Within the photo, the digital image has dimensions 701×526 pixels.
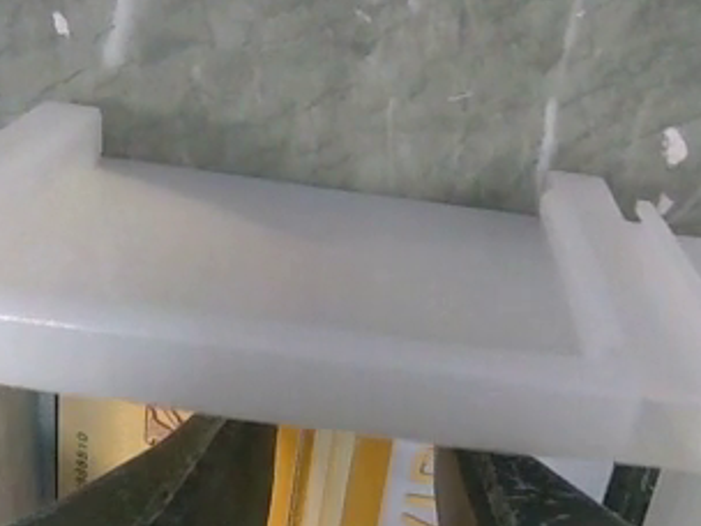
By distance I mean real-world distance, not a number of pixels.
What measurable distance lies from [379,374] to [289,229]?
0.159 feet

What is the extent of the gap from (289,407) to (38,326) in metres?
0.027

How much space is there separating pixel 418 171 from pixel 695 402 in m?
0.085

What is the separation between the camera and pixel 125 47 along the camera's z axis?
0.162m

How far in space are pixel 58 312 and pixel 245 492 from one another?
2.33 inches

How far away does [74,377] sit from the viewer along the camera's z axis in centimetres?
9.5

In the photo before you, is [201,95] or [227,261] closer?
[227,261]

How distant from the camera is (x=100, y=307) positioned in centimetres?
9.4

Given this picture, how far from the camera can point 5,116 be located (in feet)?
0.554

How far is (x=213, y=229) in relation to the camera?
0.426 feet

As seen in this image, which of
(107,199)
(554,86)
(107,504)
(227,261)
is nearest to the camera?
(107,504)

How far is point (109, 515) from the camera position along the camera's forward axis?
88 millimetres

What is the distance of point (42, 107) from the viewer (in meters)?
0.162

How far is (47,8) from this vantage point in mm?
161

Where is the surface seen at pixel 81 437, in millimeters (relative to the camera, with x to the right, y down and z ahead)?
(-53, 35, 180)

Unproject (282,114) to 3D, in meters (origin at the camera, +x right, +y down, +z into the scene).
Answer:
(-0.012, -0.027, 0.164)

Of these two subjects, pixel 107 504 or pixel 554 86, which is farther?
pixel 554 86

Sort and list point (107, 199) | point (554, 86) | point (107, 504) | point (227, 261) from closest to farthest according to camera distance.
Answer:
point (107, 504) < point (227, 261) < point (107, 199) < point (554, 86)

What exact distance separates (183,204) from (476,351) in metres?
0.066

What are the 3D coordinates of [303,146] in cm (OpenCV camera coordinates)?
(-0.8, -2.1, 16.6)

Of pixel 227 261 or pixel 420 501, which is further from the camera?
pixel 420 501

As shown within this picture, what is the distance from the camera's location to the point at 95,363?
94 millimetres

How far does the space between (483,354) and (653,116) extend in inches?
3.32
